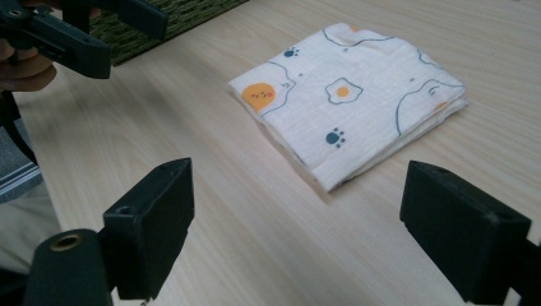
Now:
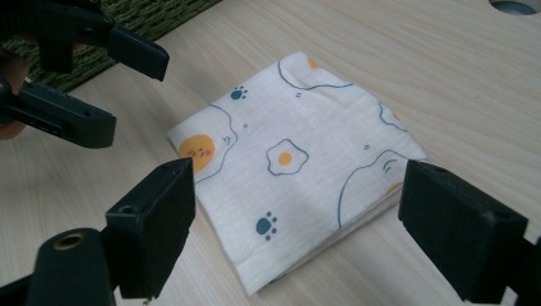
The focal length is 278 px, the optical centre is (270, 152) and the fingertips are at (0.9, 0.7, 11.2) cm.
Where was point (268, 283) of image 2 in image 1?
[342, 182]
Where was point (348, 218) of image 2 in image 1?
[406, 127]
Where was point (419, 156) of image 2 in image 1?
[456, 84]
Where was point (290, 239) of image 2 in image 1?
[358, 145]
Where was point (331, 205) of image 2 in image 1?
[389, 119]
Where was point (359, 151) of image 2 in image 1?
[406, 83]
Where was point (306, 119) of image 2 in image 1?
[356, 64]
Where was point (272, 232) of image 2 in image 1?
[341, 142]
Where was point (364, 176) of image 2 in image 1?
[414, 98]
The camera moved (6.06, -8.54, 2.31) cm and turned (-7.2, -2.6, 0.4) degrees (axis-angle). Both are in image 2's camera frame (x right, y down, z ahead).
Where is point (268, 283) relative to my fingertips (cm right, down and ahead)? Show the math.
In image 1: (342, 182)
Lens distortion: small
Corrected for the turn = (342, 182) rotated by (7.2, 2.6, -0.4) degrees = (355, 147)
Parallax in y = 147 - 283 = -136 px
Pixels from centre = 147 - 152 = -5 px
Depth = (focal length * move down - pixels from centre * move ahead) / parallax = (278 * (-8.54) - (-5) * 2.31) / (-136) = (-2374.12 - (-11.55)) / (-136) = -2362.57 / (-136) = 17.4 cm
Right of the camera = (x - centre x) * depth / focal length = (268 - 270) * 17.4 / 278 = -0.1 cm
Down from the camera = (y - centre y) * depth / focal length = (283 - 152) * 17.4 / 278 = 8.2 cm
From the fingertips = (right, down, depth) - fingertips = (-0.1, 8.2, 17.4) - (0.9, 0.7, 11.2) = (-1.0, 7.5, 6.2) cm
Between the fingers? no
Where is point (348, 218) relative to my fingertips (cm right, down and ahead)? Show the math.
In image 1: (406, 127)
Lens distortion: small
Corrected for the turn = (406, 127) rotated by (7.2, 2.6, -0.4) degrees = (425, 89)
Parallax in y = 89 - 218 = -129 px
Pixels from centre = 89 - 152 = -63 px
Depth = (focal length * move down - pixels from centre * move ahead) / parallax = (278 * (-8.54) - (-63) * 2.31) / (-129) = (-2374.12 - (-145.53)) / (-129) = -2228.59 / (-129) = 17.3 cm
Right of the camera = (x - centre x) * depth / focal length = (348 - 270) * 17.3 / 278 = 4.9 cm
Down from the camera = (y - centre y) * depth / focal length = (218 - 152) * 17.3 / 278 = 4.1 cm
From the fingertips = (right, down, depth) - fingertips = (4.9, 4.1, 17.3) - (0.9, 0.7, 11.2) = (4.0, 3.4, 6.1) cm
Between the fingers? no
